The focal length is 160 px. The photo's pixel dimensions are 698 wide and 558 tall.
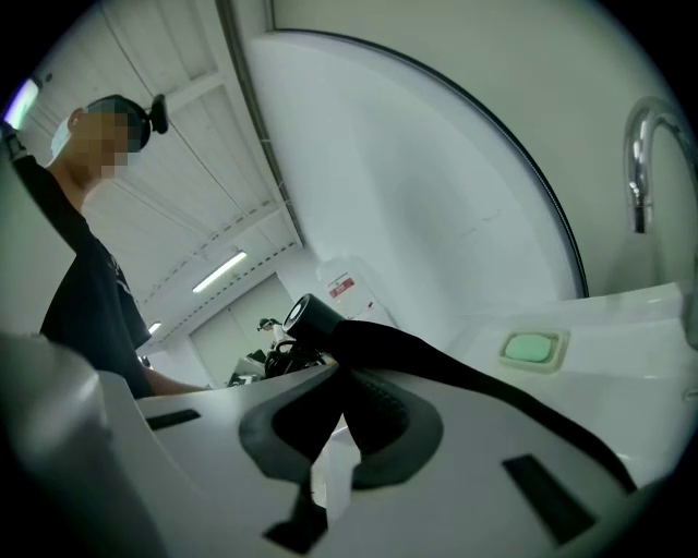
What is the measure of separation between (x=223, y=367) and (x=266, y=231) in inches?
155.05

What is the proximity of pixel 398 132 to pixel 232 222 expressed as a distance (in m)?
2.63

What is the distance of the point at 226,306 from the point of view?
378.8cm

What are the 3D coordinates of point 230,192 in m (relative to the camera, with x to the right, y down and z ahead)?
(-1.427, -1.057, 1.637)

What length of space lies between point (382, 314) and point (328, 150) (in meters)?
0.97

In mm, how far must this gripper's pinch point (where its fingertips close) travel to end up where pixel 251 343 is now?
4626

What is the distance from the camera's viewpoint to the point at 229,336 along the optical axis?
3.70 meters

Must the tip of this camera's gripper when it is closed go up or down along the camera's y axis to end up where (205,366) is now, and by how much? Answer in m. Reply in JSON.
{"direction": "down", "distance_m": 2.533}

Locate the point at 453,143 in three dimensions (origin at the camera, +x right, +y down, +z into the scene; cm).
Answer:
(18.6, -23.7, 20.9)

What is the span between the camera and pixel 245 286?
12.410 ft

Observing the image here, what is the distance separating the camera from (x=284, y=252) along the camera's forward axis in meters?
3.92

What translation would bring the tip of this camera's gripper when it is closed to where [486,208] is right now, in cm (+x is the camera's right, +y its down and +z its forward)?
(26.0, -17.9, 12.4)

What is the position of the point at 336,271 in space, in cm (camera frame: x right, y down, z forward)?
(-7.2, -4.4, 113.9)

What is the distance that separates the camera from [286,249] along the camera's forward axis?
392.8cm

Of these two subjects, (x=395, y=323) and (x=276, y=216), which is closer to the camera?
(x=395, y=323)

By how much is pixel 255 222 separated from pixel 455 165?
2.60 m

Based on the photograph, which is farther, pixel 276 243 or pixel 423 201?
pixel 276 243

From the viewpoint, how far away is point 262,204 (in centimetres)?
218.5

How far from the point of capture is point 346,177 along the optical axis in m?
0.60

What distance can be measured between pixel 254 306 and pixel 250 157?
3409 mm

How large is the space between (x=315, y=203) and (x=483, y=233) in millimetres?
1190

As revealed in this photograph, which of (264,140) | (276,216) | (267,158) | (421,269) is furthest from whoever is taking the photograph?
(276,216)

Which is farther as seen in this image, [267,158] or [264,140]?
[267,158]

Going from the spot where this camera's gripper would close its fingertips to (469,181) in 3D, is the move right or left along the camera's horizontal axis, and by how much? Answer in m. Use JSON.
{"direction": "right", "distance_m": 0.228}

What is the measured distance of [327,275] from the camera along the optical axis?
114.6 centimetres

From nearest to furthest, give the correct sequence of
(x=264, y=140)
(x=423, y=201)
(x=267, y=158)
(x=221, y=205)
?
1. (x=423, y=201)
2. (x=264, y=140)
3. (x=267, y=158)
4. (x=221, y=205)

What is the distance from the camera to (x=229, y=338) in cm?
369.5
